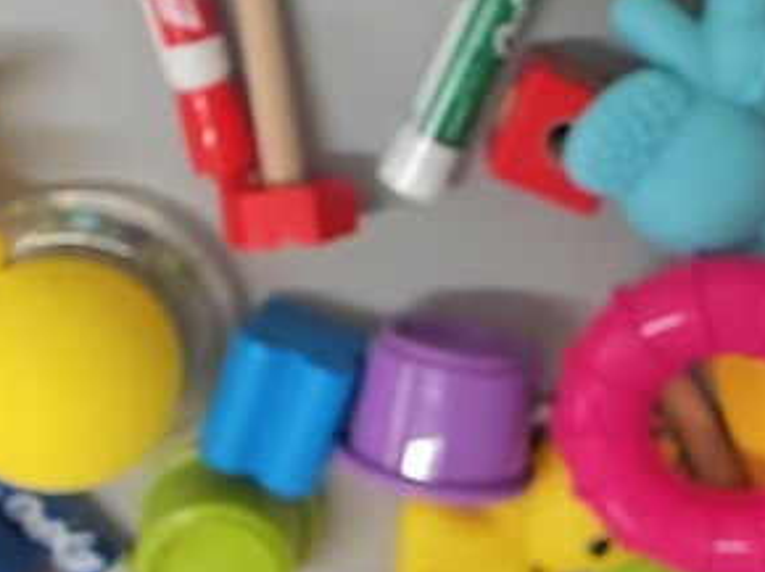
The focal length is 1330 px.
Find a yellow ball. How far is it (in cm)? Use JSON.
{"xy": [61, 351], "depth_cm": 34.3}
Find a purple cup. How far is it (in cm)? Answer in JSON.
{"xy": [441, 420], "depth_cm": 35.7}
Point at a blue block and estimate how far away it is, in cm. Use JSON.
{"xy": [296, 359], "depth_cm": 36.6}
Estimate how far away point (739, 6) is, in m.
0.34
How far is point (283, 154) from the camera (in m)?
0.36
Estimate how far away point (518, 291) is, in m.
0.39
